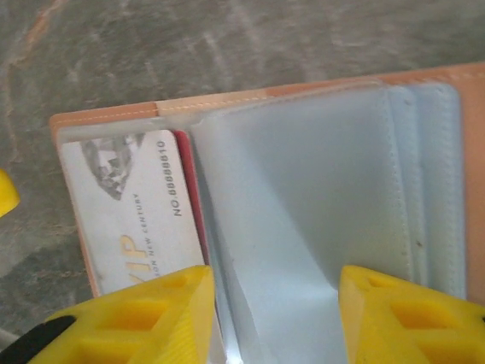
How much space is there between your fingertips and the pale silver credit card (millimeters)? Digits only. 64
